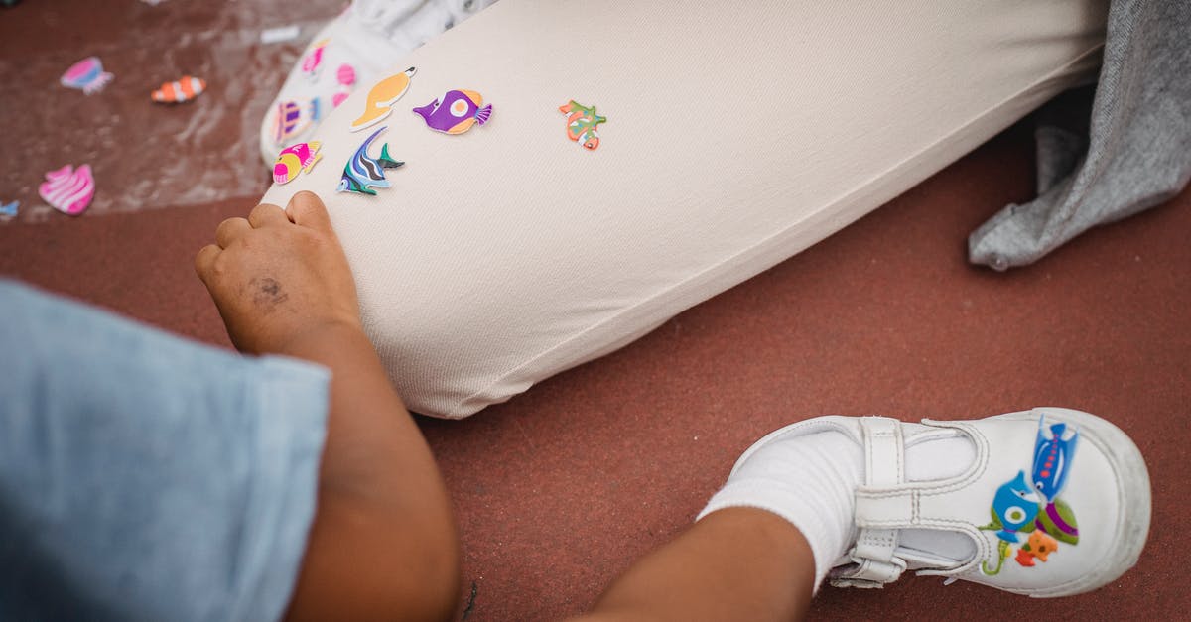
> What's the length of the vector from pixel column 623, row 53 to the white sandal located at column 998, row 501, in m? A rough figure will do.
From pixel column 623, row 53 to the white sandal located at column 998, row 501 it is 0.23 m.
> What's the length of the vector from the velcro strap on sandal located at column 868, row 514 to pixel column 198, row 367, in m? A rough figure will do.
From the velcro strap on sandal located at column 868, row 514 to pixel column 198, row 367 it is 0.25 m.
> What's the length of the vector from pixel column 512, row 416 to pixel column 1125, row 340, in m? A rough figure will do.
From pixel column 512, row 416 to pixel column 1125, row 340 it is 0.29 m.
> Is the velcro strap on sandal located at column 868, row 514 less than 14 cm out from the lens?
Nope.
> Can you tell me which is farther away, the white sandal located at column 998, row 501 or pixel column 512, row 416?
Of the pair the white sandal located at column 998, row 501 and pixel column 512, row 416, the one farther out is pixel column 512, row 416.
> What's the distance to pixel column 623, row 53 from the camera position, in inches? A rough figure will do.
Along the camera's viewing axis, pixel column 623, row 53 is 14 in out.
